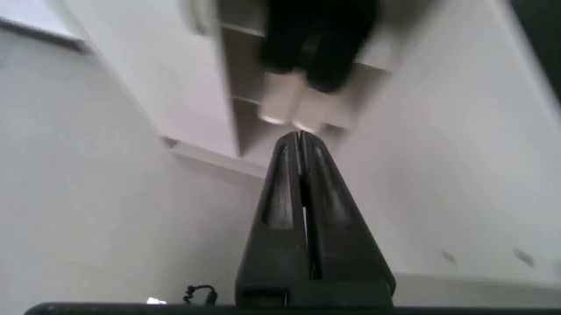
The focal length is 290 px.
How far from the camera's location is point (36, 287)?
0.687 metres

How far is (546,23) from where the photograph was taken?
0.214 m

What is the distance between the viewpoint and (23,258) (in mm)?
708

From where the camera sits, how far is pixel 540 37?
0.210 metres

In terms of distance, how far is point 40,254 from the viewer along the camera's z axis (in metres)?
0.711

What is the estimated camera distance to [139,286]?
69.2 centimetres

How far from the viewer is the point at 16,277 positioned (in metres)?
0.693

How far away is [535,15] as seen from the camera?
21.8 cm

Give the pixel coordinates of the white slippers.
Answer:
(294, 105)
